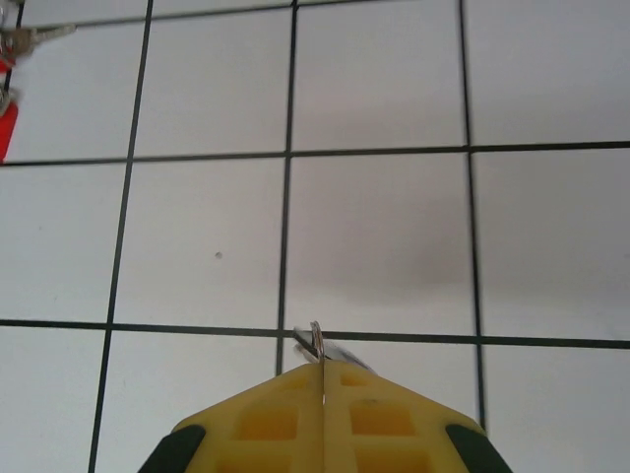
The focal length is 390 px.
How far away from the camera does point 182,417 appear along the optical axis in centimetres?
20.3

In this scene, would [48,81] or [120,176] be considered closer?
[120,176]

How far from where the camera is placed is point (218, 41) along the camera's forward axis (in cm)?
24.6

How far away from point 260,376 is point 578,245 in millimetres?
174

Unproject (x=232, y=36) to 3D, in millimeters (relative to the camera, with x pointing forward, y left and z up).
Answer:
(245, 52, 129)

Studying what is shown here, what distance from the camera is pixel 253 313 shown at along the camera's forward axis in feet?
0.69

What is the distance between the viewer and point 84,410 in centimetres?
21.2

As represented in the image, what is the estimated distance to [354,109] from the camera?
0.732ft

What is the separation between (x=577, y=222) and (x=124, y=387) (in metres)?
0.25

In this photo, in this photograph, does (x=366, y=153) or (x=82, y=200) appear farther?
(x=82, y=200)

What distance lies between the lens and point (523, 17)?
0.22m

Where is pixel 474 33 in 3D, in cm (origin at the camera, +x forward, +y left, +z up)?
(22.2, -9.2, 11.9)

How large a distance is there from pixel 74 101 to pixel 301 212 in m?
0.17

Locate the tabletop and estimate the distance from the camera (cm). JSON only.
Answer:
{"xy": [395, 227], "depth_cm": 20.7}

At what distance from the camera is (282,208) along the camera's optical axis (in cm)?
21.8

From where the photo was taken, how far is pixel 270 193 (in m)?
0.22

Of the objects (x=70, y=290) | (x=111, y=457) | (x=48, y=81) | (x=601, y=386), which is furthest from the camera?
(x=48, y=81)

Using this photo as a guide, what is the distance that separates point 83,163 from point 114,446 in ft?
0.55
